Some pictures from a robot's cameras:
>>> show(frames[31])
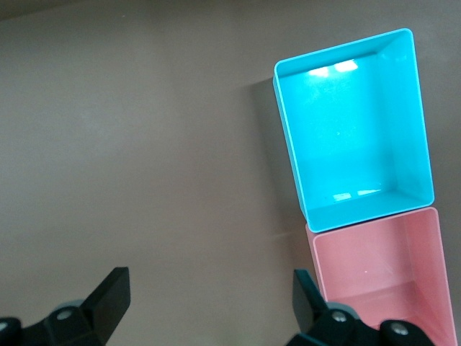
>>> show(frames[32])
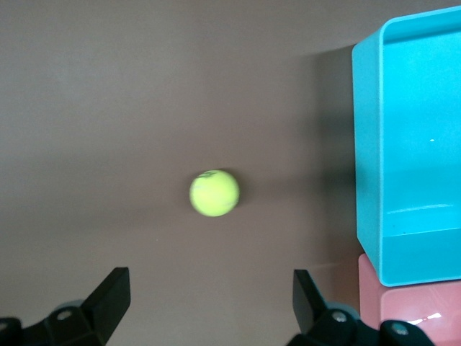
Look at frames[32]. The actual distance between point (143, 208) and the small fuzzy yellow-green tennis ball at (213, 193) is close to 13.2cm.
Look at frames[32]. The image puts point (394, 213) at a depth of 43.8cm.
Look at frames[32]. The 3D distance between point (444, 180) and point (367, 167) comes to 15.7cm.
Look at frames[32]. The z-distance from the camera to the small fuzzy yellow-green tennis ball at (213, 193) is 38.8cm.
